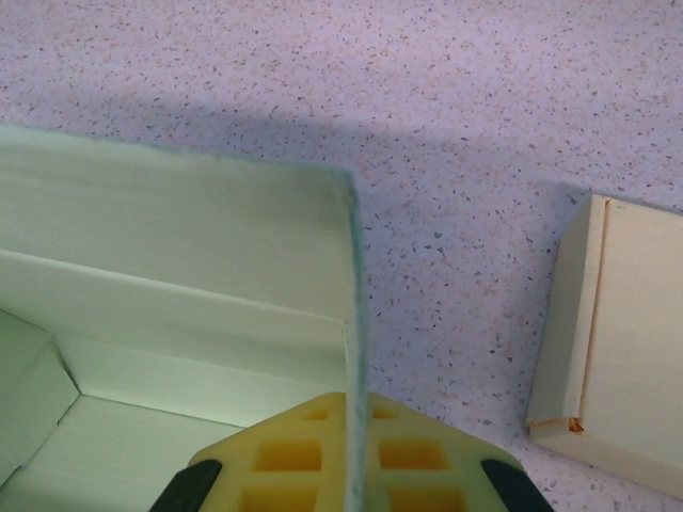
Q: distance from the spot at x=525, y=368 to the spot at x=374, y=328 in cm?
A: About 7.3 centimetres.
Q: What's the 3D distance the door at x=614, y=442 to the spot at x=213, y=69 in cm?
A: I can't find the door in this picture.
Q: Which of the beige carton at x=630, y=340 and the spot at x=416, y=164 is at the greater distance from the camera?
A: The spot at x=416, y=164 is more distant.
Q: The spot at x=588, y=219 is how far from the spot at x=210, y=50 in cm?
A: Straight line: 27.8 centimetres.
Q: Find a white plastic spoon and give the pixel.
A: I can't tell, because I don't see any white plastic spoon.
